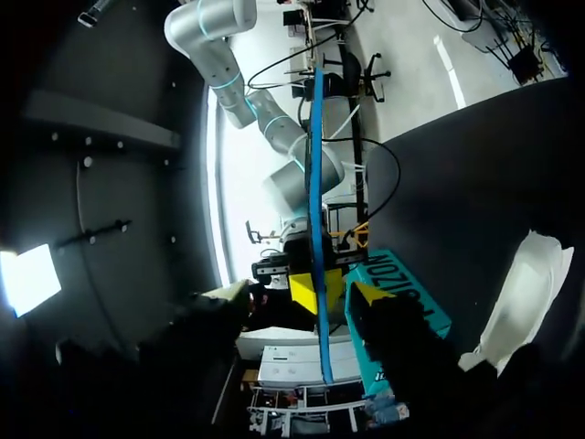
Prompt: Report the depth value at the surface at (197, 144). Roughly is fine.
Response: About 106 inches

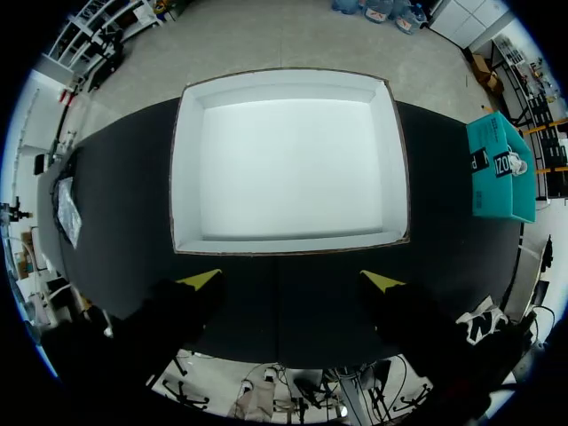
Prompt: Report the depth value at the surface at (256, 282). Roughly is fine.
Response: About 14 inches

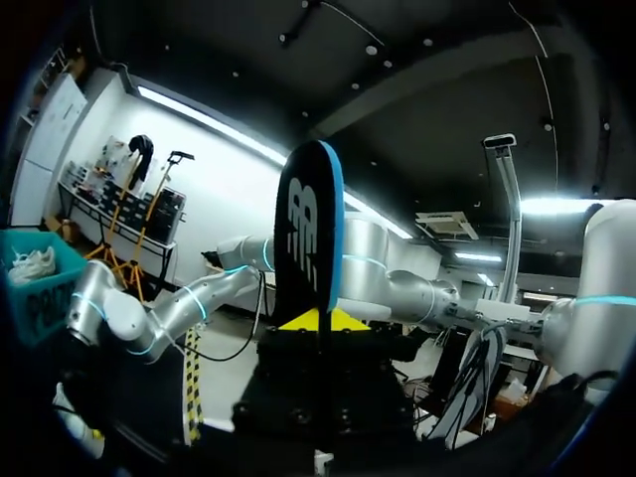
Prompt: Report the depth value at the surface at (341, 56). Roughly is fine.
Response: About 64 inches

